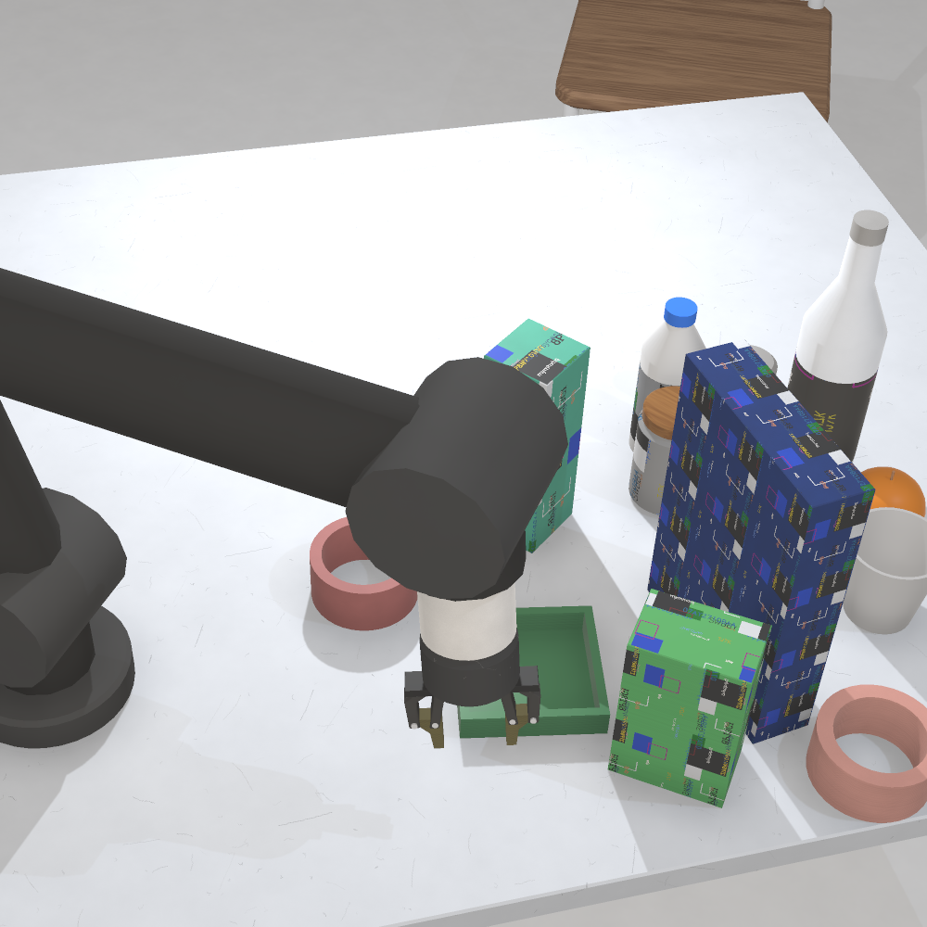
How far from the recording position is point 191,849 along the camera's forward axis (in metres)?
1.243

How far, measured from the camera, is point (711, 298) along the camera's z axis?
1.787 metres

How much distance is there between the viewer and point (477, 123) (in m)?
3.367

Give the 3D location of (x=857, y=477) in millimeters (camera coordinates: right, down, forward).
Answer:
(287, 10, 1171)

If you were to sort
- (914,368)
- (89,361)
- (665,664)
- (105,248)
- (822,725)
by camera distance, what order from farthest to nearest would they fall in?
(105,248), (914,368), (822,725), (665,664), (89,361)

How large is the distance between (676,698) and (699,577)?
0.514 feet

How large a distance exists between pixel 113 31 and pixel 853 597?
8.826ft

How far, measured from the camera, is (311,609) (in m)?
1.428

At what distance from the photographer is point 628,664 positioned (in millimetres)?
1218

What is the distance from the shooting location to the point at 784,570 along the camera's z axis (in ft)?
3.965

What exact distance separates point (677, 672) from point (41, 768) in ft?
1.693

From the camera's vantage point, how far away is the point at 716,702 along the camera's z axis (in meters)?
1.208

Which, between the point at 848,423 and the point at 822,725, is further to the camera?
the point at 848,423

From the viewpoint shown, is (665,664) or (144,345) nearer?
(144,345)

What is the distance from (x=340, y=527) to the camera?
1.437 meters

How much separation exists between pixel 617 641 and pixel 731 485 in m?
0.224

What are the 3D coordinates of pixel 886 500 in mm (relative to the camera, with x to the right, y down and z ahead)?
(385, 33, 1462)
